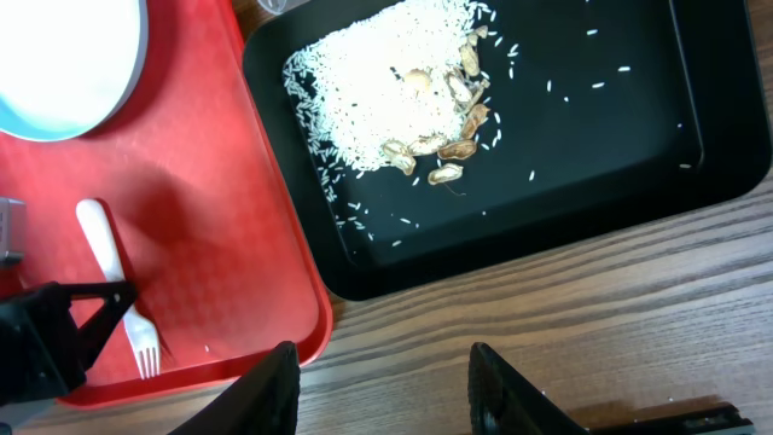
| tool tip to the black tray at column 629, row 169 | 0.238 meters |
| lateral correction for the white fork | Left by 0.240 meters |
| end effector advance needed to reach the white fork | 0.216 meters |
